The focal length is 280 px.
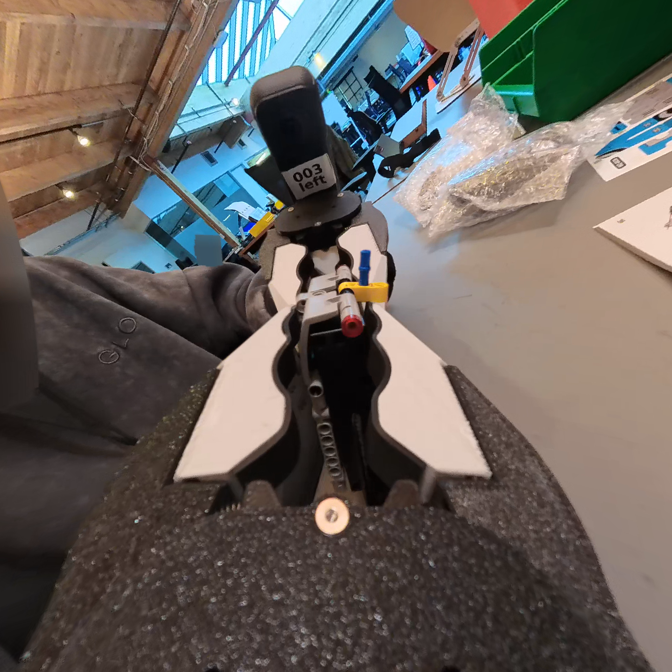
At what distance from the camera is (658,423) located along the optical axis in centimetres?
11.6

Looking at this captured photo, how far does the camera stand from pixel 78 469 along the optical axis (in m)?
0.256

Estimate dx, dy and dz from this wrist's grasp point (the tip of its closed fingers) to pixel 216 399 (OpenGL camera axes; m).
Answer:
(-0.034, -0.033, 0.071)

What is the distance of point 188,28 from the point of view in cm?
391.8

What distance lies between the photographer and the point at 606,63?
282 millimetres

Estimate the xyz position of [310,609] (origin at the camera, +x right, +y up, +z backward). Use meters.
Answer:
(-0.004, -0.040, -0.041)

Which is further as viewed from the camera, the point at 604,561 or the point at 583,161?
the point at 583,161

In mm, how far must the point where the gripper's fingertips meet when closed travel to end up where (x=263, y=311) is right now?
245

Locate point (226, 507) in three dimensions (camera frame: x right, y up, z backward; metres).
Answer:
(-0.024, -0.037, -0.062)

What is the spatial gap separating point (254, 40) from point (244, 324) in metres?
7.084

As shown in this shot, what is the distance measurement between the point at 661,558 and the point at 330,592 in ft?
0.413

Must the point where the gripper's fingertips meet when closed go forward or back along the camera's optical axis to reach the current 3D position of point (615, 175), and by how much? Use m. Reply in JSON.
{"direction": "forward", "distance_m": 0.068}

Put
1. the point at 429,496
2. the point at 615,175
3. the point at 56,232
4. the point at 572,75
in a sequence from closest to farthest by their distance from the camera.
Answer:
the point at 429,496
the point at 615,175
the point at 572,75
the point at 56,232

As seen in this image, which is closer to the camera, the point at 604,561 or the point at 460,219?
the point at 604,561

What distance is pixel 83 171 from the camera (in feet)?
13.842

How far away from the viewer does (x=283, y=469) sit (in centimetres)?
7.5

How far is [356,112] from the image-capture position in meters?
3.220

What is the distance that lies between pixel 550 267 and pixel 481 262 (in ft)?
0.204

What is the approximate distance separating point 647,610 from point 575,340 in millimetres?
115

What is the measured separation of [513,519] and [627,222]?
0.756 ft

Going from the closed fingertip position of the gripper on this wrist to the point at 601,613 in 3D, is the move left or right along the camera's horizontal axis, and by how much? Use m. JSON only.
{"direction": "right", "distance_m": 0.042}

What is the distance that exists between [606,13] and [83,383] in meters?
0.610

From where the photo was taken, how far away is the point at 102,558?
0.049m

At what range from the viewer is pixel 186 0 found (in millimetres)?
3733

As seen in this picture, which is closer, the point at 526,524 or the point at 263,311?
the point at 526,524

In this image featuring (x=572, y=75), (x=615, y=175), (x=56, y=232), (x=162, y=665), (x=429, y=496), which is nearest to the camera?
(x=162, y=665)

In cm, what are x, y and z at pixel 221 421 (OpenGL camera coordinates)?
(-3.0, -2.3, -7.4)
